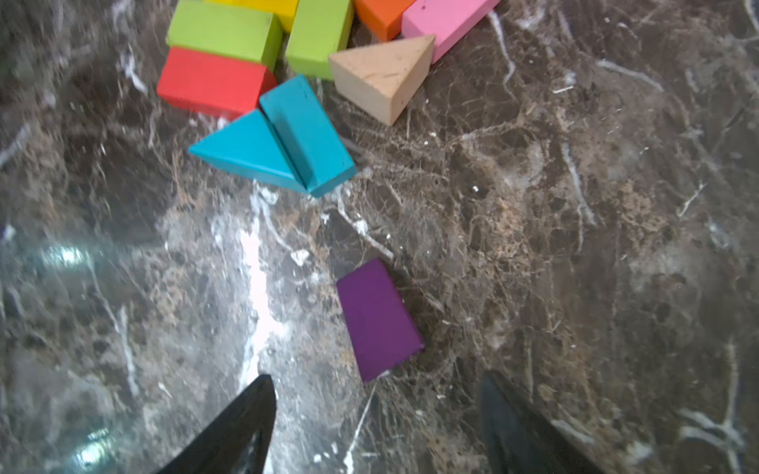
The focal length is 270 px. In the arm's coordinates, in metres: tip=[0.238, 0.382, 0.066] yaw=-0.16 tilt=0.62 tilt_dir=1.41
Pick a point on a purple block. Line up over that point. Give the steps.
Purple block: pixel (378, 318)
Where the gripper would land: (379, 375)
Error right in the image ≈ 0.000 m
Error up in the image ≈ 0.019 m
Image right, in the arm's axes = (cos(yaw), sin(yaw)) = (cos(-0.16), sin(-0.16)) = (0.987, -0.159)
Image up, in the arm's axes = (-sin(yaw), cos(yaw)) = (0.159, 0.987)
Move = error right * image right + error up * image up = 0.000 * (0.987, -0.159) + 0.019 * (0.159, 0.987) = (0.003, 0.019) m
New position = tip + move = (0.238, 0.382) + (0.003, 0.019) = (0.241, 0.401) m
Distance to move = sqrt(0.003^2 + 0.019^2) = 0.019 m
Lined up to begin with (within 0.02 m)? 0.019 < 0.02, so yes
